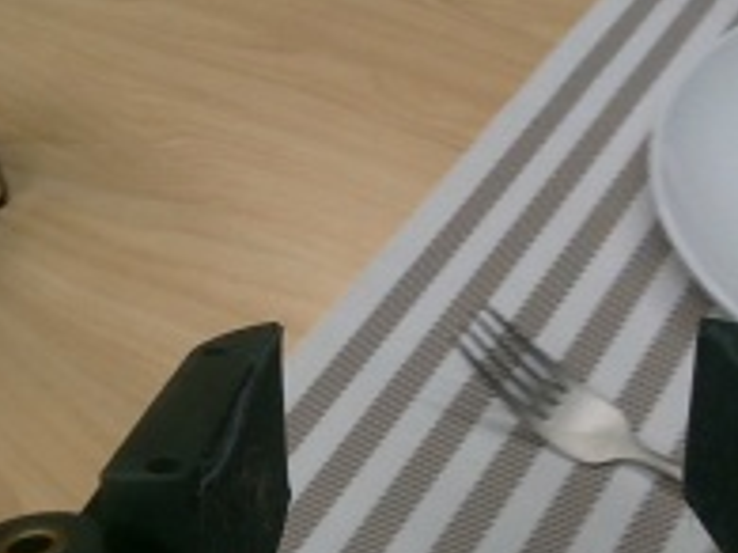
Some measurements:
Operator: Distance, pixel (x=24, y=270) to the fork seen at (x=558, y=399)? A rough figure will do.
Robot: Approx. 220 mm.
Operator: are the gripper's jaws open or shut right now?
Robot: open
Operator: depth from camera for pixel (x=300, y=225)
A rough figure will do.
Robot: Approx. 328 mm.
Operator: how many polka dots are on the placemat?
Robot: the placemat has stripes, not polka dots.
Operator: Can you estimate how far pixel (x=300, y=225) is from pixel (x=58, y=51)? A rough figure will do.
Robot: Approx. 193 mm.
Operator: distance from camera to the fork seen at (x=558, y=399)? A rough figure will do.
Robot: Approx. 254 mm.
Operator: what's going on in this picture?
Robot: a robot gripper is over a light wood surface with a grey and white striped placemat that has a metal fork and part of a white dish on it.
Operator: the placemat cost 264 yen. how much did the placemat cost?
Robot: it cost 264 yen.
